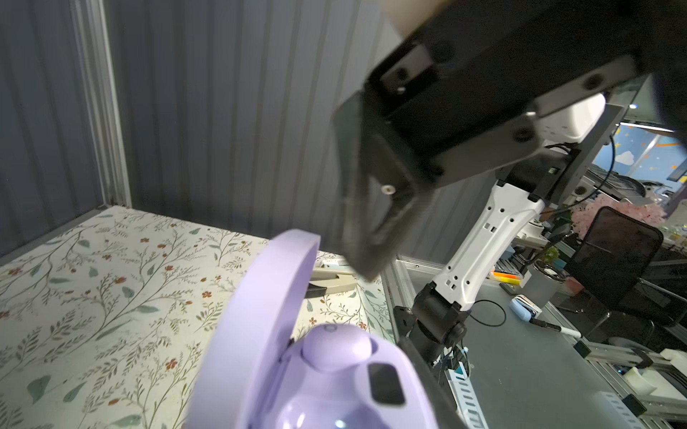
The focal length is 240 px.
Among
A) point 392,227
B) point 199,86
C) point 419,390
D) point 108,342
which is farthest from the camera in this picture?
point 199,86

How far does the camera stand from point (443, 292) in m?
0.402

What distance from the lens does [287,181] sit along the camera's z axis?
0.650 metres

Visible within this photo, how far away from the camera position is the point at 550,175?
0.332 meters

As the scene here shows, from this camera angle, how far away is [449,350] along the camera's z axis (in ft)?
1.652

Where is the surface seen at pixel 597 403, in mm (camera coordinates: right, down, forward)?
(524, 366, 495)

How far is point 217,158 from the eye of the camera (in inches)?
24.34

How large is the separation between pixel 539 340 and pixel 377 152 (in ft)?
2.499

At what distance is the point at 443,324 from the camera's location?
397 mm

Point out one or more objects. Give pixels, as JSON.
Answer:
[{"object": "lid", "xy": [260, 315]}]

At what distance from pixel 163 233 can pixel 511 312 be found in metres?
0.924

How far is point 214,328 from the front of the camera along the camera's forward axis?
413 mm

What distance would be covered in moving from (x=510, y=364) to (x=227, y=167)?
793 millimetres

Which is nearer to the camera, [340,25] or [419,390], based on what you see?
[419,390]

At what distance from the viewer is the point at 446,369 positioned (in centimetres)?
46.6

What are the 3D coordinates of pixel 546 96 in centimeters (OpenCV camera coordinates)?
(8.2, -4.4, 9.7)

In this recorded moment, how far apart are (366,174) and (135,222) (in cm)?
69.5

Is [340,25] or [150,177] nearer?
[340,25]
